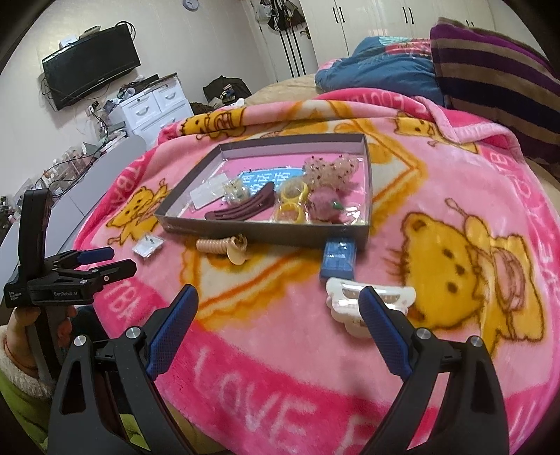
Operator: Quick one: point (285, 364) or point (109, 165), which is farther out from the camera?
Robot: Point (109, 165).
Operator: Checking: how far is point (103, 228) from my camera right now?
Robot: Approx. 0.382 meters.
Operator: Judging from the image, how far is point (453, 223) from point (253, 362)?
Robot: Approx. 0.267 meters.
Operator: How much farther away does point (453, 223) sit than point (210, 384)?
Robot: Approx. 0.048 meters.
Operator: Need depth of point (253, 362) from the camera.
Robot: Approx. 0.159 meters.
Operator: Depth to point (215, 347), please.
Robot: Approx. 0.175 meters.
